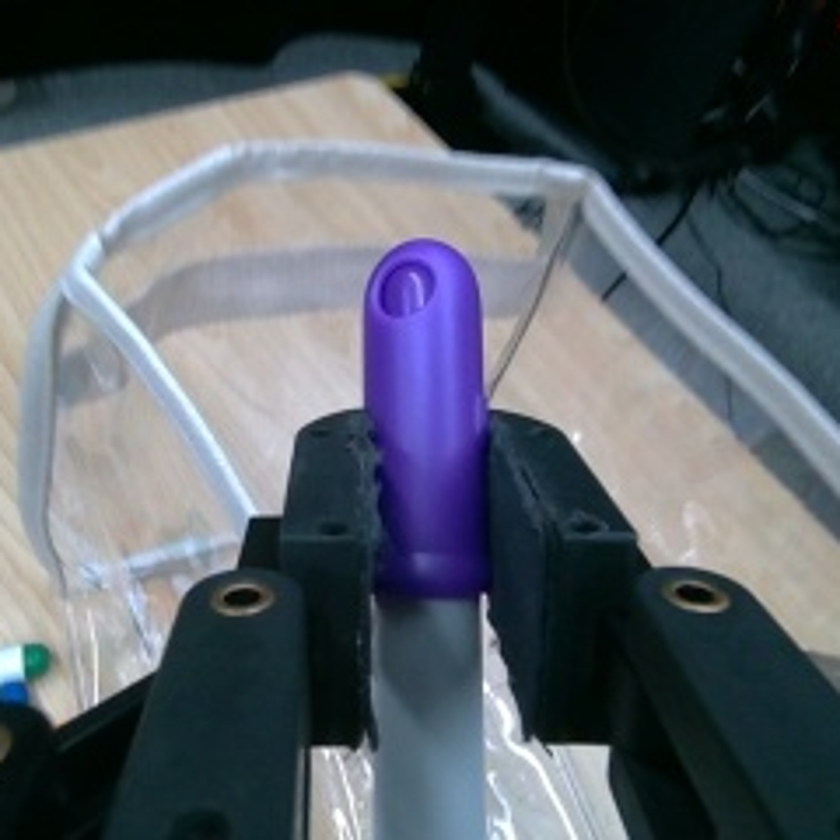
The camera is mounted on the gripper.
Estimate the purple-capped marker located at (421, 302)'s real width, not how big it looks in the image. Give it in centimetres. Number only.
1.6
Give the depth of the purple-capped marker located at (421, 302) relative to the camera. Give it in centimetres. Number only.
11.5
